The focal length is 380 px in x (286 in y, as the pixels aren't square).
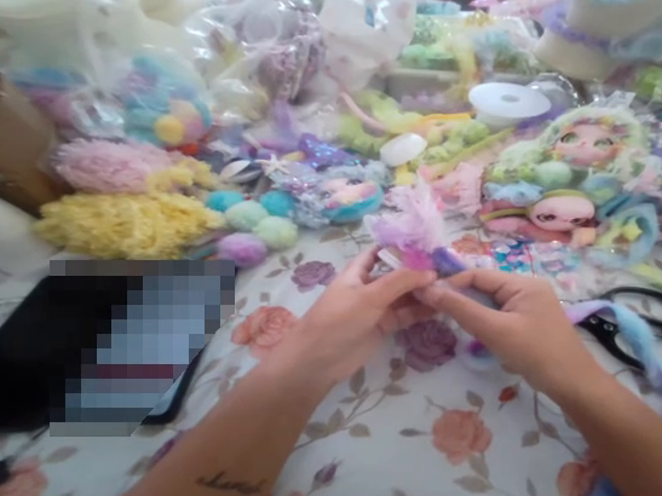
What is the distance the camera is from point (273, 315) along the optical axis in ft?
1.057

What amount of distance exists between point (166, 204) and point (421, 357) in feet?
0.862

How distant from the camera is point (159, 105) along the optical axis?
389 millimetres

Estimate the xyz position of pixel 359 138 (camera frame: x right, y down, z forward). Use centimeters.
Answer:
(3.5, -16.0, 42.5)

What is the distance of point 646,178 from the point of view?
0.901ft

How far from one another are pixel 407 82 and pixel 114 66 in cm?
31.8

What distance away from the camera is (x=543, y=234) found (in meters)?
0.344

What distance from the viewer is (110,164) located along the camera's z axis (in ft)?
1.145

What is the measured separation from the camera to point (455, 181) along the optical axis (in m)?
0.359

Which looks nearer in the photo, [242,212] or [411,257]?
[411,257]

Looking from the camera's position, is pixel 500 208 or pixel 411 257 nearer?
pixel 411 257

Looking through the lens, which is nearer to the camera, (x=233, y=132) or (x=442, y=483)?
(x=442, y=483)

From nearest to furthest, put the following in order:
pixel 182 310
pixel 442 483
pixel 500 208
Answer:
pixel 442 483, pixel 500 208, pixel 182 310

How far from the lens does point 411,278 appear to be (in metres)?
0.236

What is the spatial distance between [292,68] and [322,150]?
15.6cm

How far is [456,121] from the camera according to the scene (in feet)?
1.276

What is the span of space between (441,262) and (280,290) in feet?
0.497

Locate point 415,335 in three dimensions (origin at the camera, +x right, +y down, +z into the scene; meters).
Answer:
(0.068, 0.093, 0.294)

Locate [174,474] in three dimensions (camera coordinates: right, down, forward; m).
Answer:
(-0.073, 0.147, 0.204)

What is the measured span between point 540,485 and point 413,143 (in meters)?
0.391

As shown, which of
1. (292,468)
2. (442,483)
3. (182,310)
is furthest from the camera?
(182,310)

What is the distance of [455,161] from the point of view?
37.4cm

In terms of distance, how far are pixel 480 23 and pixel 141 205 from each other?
25.29 inches
